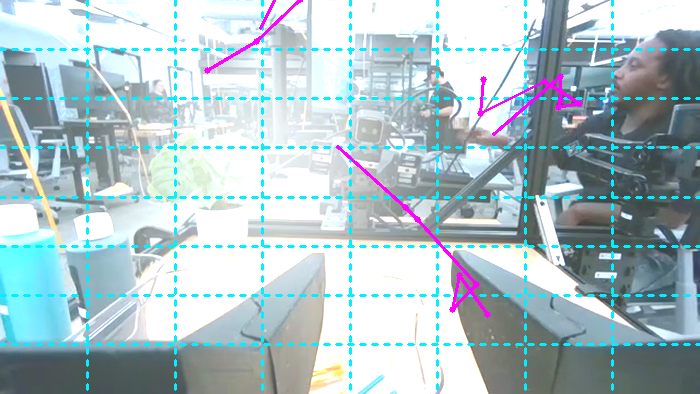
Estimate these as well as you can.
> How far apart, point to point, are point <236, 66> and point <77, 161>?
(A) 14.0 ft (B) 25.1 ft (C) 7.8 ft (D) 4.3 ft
(C)
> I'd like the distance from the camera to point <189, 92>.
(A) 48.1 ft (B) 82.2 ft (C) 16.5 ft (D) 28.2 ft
(C)
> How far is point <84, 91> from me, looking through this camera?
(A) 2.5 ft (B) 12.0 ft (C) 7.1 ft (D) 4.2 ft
(B)
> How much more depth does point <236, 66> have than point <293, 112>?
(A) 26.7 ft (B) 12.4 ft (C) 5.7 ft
(B)
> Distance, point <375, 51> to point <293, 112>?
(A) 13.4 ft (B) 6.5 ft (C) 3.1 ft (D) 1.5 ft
(A)
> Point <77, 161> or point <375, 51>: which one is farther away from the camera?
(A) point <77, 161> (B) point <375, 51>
(B)
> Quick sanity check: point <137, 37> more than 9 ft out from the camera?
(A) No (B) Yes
(B)
